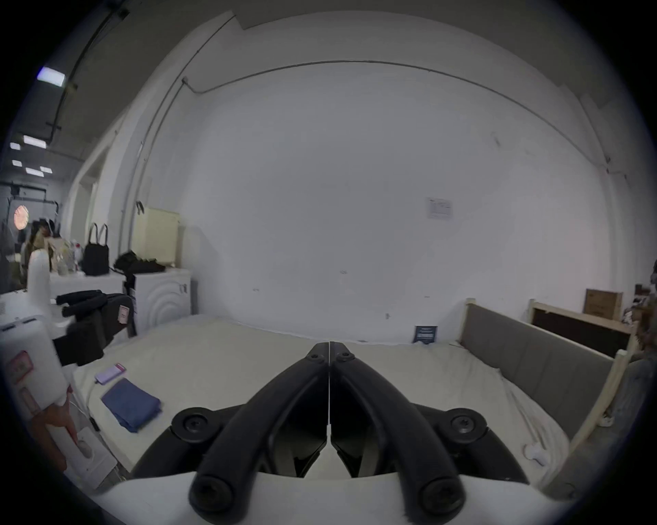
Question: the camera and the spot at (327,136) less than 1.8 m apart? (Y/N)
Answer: Y

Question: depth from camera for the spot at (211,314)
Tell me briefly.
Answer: Relative to the camera, the spot at (211,314) sits at a depth of 1.38 m.

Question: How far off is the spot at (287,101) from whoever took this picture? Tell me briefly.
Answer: The distance between the lens and the spot at (287,101) is 1.42 m.

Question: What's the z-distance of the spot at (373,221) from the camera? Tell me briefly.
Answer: The depth of the spot at (373,221) is 1.31 m.

